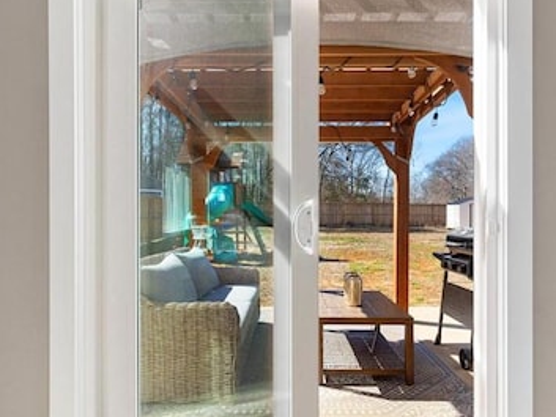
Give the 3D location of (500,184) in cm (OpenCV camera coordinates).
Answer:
(81, -9, 220)

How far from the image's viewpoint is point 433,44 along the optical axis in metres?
2.66

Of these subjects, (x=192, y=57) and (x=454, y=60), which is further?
(x=454, y=60)

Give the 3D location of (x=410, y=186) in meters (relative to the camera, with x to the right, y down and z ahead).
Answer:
(1.15, -0.19, 5.24)

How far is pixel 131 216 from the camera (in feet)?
7.47

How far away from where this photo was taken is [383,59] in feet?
13.0

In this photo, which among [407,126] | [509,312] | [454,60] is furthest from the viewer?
[407,126]

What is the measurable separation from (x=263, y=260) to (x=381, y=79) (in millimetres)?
2842

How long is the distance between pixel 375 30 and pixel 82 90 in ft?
4.19

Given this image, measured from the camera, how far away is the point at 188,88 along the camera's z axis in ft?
7.53

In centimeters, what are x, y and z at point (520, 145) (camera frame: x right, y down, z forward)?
(86, -22, 214)

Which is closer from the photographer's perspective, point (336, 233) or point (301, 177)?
point (301, 177)

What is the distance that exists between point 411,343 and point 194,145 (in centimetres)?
215

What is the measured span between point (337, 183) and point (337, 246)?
644mm

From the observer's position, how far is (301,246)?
2.24 m

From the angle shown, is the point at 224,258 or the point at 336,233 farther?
the point at 336,233

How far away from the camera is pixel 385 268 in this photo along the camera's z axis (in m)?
5.88

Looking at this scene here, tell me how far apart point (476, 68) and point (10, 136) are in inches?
69.6

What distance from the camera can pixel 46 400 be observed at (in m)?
2.18

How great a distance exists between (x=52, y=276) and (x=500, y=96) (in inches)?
68.7

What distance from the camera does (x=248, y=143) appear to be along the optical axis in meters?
2.27

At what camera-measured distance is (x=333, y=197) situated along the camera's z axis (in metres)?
5.66

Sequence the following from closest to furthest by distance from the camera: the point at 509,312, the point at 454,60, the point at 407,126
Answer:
1. the point at 509,312
2. the point at 454,60
3. the point at 407,126
